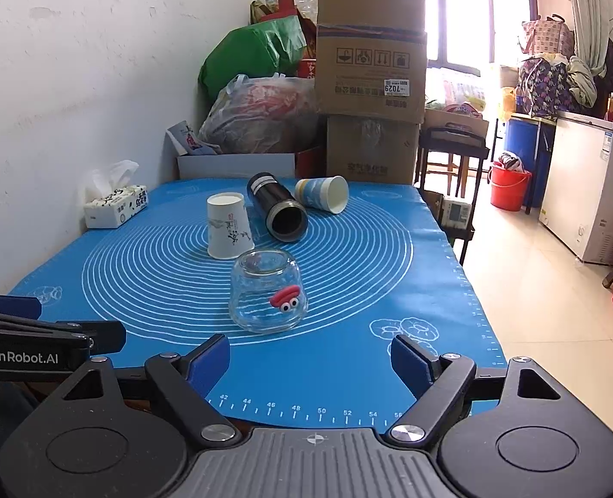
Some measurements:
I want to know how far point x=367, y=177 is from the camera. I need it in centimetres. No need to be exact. 85
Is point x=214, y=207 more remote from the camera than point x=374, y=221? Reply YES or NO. NO.
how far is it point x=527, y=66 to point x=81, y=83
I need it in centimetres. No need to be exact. 261
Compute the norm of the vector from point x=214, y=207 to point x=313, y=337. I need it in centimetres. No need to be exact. 22
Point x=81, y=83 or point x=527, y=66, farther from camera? point x=527, y=66
